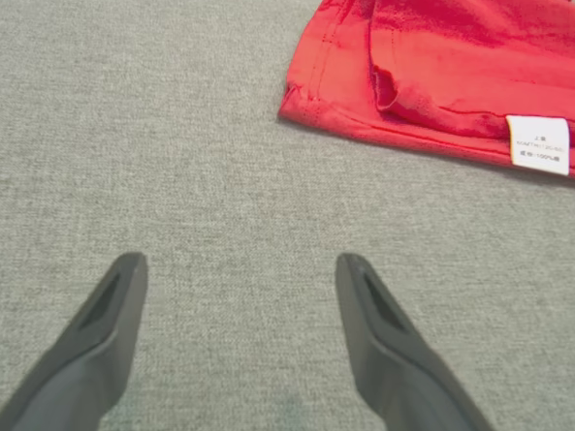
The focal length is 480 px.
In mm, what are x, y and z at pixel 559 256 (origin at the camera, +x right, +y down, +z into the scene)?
(106, 16, 198)

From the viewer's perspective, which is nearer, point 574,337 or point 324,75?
point 574,337

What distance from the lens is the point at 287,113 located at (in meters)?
0.212

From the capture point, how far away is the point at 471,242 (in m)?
0.190

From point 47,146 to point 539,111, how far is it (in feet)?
0.713

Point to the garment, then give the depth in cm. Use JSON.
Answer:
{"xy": [527, 92], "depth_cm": 25.0}

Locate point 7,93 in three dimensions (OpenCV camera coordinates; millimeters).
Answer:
(-116, -51, 187)

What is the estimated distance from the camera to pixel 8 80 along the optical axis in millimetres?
193

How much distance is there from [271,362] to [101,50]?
0.173 m

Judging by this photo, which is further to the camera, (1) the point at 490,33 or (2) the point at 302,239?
(1) the point at 490,33

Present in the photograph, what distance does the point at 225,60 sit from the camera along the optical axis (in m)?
0.243

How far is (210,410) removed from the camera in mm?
126

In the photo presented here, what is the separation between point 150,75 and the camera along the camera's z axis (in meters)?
0.218

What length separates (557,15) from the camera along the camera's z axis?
27.6 cm

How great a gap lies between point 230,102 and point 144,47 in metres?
0.058

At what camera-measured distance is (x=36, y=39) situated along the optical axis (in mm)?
220

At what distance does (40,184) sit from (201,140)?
0.065 m
